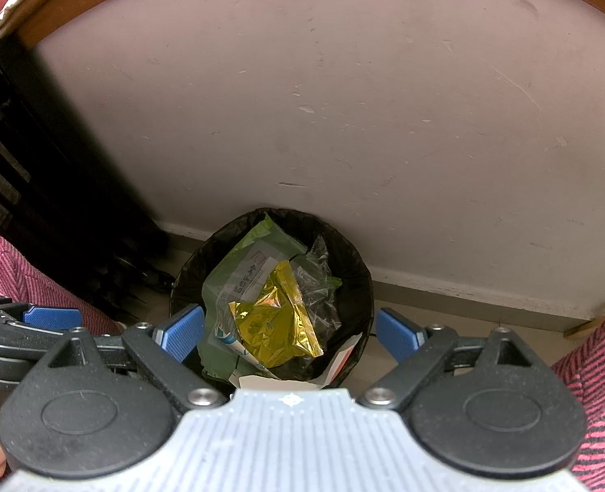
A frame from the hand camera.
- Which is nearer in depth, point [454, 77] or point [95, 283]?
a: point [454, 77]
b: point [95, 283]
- a
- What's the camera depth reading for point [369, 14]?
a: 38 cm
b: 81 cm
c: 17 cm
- c
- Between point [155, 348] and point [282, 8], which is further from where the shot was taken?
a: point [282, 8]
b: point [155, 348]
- a
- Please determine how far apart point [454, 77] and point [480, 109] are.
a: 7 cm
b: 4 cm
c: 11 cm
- b
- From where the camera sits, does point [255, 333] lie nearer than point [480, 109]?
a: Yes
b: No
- b
